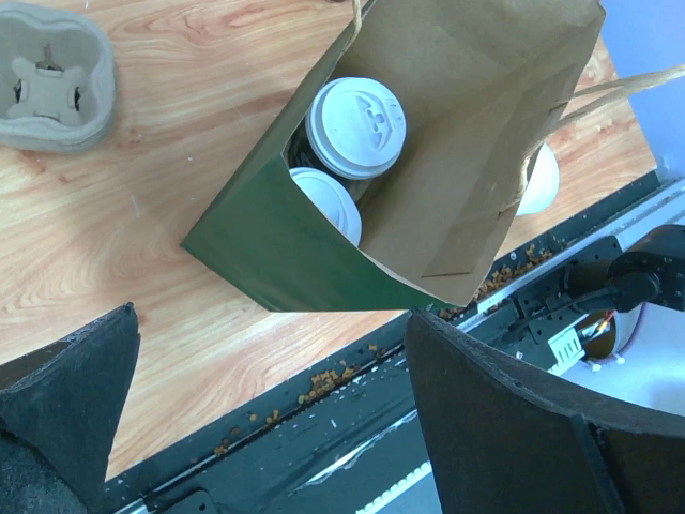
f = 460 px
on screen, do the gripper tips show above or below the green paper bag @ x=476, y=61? below
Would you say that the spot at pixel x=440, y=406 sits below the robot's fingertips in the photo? yes
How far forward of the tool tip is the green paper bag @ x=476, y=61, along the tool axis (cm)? 25
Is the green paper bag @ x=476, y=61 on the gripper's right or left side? right
